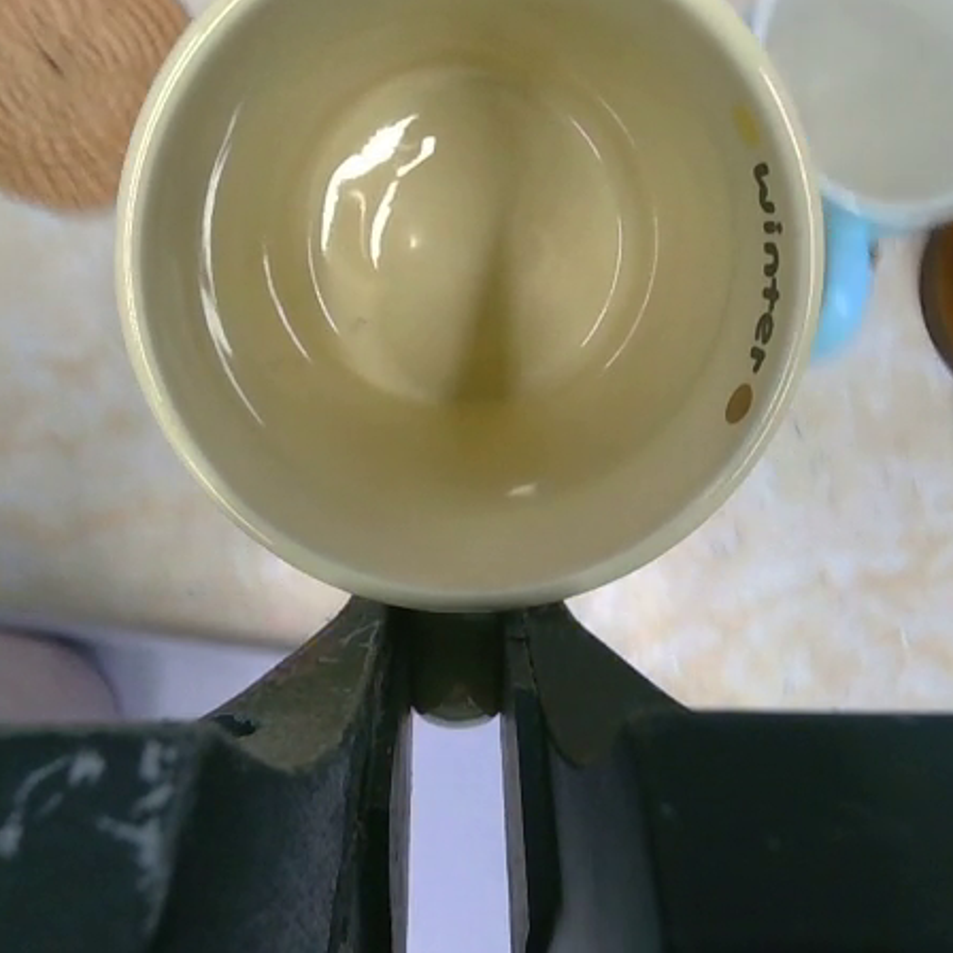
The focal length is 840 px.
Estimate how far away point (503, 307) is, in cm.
13.4
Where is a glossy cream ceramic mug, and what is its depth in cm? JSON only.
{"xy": [471, 224], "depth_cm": 13.3}
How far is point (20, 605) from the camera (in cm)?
29.1
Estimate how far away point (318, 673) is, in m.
0.09
